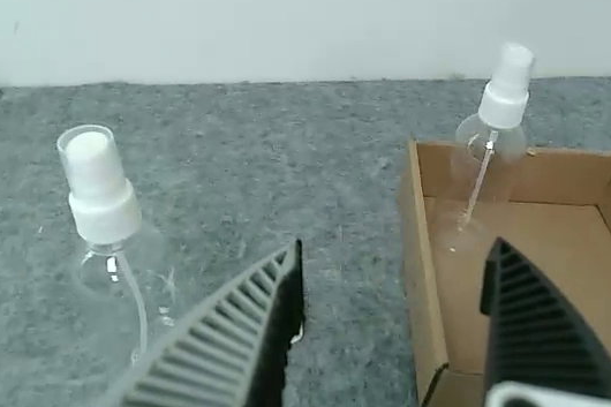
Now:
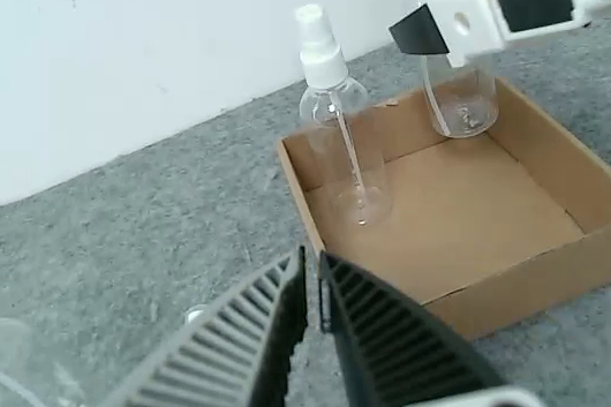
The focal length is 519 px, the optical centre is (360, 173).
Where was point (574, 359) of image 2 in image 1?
out of view
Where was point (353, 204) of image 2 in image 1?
[451, 228]
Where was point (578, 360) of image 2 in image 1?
out of view
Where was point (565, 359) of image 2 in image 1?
out of view
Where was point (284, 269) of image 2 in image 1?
on the gripper
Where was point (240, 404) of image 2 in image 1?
on the gripper
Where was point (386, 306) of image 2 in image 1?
on the gripper
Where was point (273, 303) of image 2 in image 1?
on the gripper
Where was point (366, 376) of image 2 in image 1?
on the gripper
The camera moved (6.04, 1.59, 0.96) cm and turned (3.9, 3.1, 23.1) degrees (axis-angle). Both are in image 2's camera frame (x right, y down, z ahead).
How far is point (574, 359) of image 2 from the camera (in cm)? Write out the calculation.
Match in image 1: out of view, so can't triangulate
Depth by eye ≈ 22.9 cm
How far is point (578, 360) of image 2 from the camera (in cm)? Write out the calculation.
Match in image 1: out of view, so can't triangulate
Depth by eye ≈ 22.8 cm
